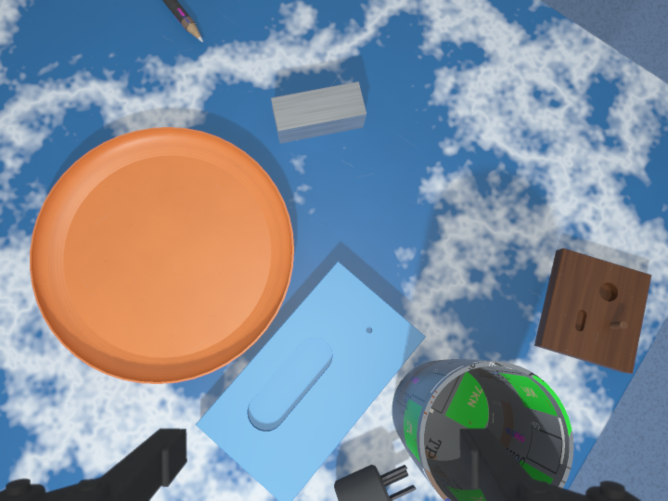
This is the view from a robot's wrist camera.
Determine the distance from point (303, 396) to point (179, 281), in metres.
0.111
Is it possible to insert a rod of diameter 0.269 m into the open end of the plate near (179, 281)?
no
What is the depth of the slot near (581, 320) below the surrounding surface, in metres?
0.004
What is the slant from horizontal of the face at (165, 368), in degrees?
24
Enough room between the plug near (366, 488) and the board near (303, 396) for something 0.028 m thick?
no
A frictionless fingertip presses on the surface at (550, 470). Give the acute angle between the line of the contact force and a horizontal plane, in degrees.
0
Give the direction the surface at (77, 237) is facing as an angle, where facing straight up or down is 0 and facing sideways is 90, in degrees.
0
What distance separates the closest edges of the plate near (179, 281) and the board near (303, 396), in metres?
0.005
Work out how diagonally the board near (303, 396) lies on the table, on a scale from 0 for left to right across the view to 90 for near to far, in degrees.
49
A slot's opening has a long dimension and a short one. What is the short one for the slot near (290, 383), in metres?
0.023
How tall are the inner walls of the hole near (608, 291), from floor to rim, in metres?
0.008
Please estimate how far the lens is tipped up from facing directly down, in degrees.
10
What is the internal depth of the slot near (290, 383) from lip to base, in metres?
0.005
